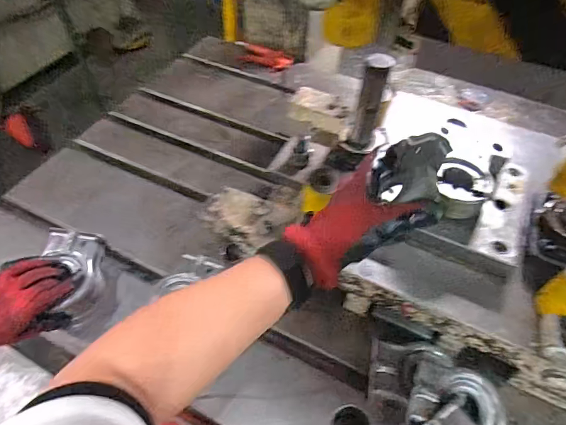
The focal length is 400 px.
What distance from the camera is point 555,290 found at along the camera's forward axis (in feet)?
1.585

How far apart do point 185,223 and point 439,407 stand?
1.491 feet

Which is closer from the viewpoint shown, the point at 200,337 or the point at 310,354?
the point at 200,337

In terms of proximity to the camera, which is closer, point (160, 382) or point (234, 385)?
point (160, 382)

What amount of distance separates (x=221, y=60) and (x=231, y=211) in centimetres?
60.2

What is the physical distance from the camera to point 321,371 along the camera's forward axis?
0.552 meters

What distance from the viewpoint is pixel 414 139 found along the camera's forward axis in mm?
434

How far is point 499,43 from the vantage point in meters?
0.341

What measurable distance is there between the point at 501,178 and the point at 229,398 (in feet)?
1.670

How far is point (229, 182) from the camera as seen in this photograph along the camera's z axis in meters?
0.757

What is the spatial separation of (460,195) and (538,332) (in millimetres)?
194

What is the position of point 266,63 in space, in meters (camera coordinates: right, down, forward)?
(-0.042, -0.389, 1.036)

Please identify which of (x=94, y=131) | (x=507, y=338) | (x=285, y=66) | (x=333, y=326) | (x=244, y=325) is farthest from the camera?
(x=285, y=66)

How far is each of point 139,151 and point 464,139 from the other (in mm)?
600

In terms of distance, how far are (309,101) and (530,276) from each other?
1.566 ft

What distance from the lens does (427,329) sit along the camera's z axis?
54.3cm

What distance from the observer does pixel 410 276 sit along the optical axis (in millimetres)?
535

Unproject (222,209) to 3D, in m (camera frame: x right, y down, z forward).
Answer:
(-0.092, -0.005, 0.612)

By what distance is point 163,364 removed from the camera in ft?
0.896

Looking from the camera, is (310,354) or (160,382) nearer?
(160,382)

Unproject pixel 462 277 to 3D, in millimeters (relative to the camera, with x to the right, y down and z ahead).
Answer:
(241, 88, 534)

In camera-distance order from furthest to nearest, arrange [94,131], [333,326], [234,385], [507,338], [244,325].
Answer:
[94,131] > [333,326] > [234,385] > [507,338] > [244,325]

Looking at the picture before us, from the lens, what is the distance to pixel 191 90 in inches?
37.92
